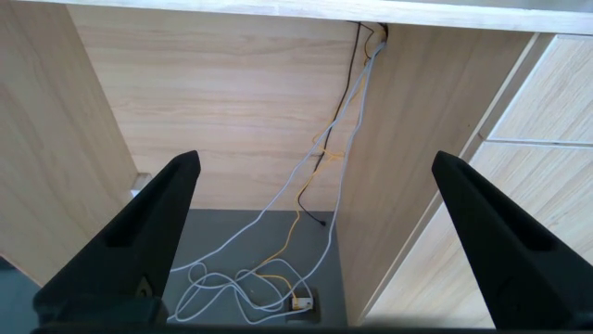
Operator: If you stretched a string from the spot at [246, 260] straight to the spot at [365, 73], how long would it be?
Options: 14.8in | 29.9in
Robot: 29.9in
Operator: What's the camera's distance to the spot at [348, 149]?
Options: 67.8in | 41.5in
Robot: 41.5in
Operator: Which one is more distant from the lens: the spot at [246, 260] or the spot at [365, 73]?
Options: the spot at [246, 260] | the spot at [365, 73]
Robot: the spot at [246, 260]
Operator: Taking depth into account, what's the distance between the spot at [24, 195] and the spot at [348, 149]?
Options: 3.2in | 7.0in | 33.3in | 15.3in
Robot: 33.3in
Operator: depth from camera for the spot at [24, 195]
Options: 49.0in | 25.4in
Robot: 25.4in
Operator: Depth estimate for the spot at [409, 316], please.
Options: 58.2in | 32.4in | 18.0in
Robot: 32.4in
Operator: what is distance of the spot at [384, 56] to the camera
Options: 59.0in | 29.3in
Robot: 29.3in
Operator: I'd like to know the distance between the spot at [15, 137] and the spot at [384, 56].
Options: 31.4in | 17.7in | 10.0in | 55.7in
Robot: 31.4in
